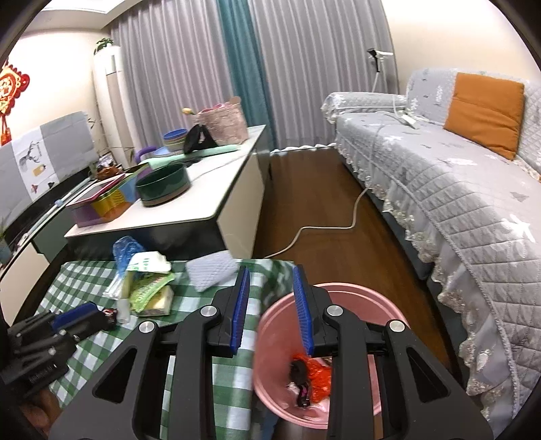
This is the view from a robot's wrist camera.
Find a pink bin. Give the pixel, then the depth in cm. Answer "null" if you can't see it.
(338, 298), 35.0 centimetres
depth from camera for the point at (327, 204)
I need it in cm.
110.3
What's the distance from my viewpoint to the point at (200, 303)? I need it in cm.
31.9
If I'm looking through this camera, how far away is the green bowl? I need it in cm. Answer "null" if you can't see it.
42.4
